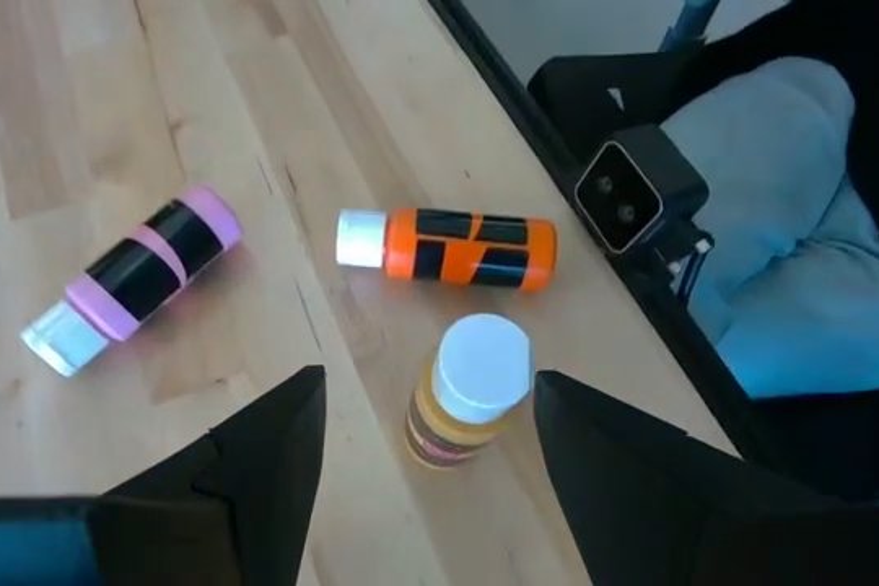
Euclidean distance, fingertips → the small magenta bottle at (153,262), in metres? 0.163 metres
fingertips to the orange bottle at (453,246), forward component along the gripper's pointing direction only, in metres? 0.130 metres
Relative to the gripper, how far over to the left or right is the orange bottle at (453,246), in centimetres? 2.0 centimetres to the right
